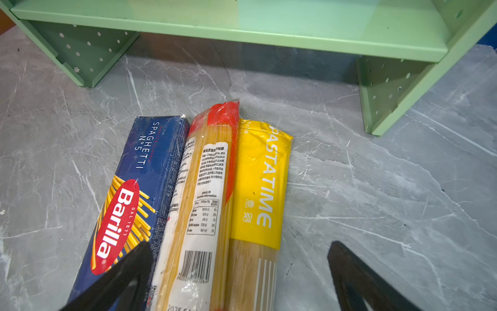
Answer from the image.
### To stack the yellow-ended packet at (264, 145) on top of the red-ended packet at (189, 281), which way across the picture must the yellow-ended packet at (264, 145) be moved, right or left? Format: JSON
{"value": "left"}

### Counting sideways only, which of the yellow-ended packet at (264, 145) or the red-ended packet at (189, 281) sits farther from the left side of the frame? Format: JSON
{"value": "the yellow-ended packet"}

